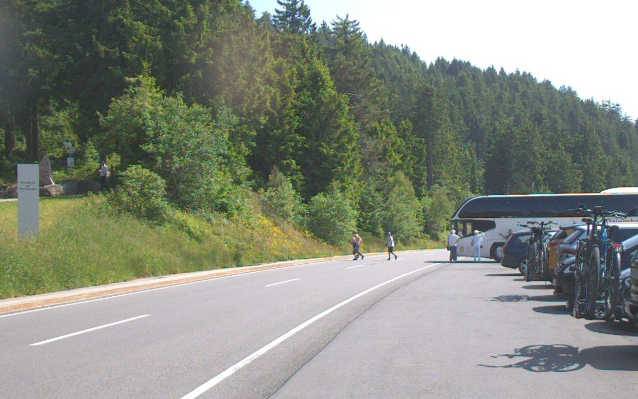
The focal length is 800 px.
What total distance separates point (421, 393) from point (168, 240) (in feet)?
95.8

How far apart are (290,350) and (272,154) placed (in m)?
58.6

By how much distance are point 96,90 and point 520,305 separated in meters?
44.6

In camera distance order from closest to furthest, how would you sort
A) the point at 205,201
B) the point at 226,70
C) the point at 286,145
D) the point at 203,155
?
the point at 203,155, the point at 205,201, the point at 226,70, the point at 286,145

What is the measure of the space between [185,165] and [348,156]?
31.3m

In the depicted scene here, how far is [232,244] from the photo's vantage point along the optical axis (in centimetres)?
4293

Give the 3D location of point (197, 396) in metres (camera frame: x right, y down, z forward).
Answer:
(-1.11, 1.72, 7.42)

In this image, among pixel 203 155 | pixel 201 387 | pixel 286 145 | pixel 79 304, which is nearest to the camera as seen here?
pixel 201 387

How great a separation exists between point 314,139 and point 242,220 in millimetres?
24614

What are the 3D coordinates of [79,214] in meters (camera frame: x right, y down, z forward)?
(-9.78, 0.58, 33.59)

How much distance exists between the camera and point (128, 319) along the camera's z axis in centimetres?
1464

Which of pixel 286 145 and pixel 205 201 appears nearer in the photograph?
pixel 205 201

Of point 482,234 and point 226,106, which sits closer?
point 482,234

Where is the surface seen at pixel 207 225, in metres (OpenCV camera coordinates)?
(-5.89, 1.31, 42.95)

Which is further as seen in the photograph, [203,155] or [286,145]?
[286,145]

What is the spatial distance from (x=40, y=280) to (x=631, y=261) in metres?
19.1

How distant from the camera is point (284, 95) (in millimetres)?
74647

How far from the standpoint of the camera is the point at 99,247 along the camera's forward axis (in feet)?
94.9

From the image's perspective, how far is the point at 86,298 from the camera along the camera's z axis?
69.3 feet

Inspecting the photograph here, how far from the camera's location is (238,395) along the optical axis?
746 cm

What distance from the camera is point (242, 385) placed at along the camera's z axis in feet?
25.8

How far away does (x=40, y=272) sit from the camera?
24.0 meters

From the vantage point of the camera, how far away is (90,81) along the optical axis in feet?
178
